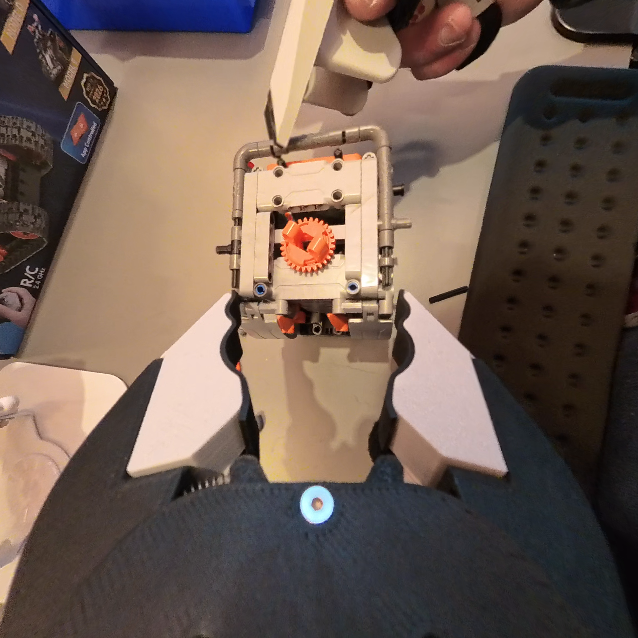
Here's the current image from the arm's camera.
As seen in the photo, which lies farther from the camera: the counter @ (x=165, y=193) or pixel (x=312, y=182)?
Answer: counter @ (x=165, y=193)
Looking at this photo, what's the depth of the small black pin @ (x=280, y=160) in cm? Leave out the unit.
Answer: 14.8
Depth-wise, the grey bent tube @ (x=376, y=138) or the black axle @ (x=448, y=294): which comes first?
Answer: grey bent tube
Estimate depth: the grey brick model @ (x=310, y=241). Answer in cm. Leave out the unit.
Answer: 14.1
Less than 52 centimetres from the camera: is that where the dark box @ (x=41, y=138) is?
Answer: yes
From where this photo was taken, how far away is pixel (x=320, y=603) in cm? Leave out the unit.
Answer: 3.9
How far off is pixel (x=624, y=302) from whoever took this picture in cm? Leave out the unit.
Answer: 18.5
